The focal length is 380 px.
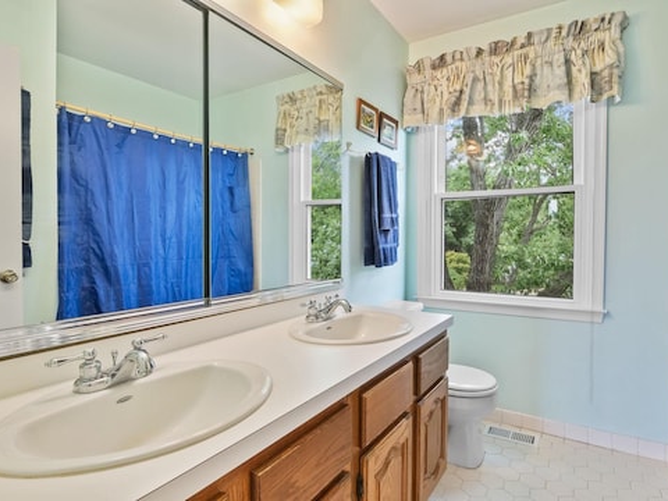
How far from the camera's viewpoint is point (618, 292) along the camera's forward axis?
199cm

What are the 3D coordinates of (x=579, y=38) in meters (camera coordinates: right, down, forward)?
(1.29, -1.12, 1.96)

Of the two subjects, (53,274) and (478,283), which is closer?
(53,274)

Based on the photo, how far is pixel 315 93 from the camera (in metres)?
1.76

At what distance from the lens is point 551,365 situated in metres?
2.17

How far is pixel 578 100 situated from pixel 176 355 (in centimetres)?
221

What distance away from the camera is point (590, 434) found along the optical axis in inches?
81.5

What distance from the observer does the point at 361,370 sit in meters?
1.01

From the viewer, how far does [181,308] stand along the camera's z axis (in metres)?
1.21

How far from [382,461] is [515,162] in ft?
6.15

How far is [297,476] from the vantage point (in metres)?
0.82

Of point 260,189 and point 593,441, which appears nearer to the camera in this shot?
point 260,189

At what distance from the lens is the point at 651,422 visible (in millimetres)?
1926

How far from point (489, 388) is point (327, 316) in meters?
0.91

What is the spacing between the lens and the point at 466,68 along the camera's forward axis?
2.26 m

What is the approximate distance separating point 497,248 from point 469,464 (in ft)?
4.02

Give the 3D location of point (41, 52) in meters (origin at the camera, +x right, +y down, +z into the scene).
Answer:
(-0.68, -0.46, 0.92)

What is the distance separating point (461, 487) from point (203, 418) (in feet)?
4.68

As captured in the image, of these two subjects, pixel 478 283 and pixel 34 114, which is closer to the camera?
pixel 34 114

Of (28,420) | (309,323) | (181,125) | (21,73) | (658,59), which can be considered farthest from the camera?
(658,59)

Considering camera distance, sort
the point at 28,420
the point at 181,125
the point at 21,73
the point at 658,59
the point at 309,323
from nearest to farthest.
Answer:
the point at 28,420, the point at 21,73, the point at 181,125, the point at 309,323, the point at 658,59

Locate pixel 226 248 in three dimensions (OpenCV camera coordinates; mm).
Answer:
(-379, -8, 1381)

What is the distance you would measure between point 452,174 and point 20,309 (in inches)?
88.4
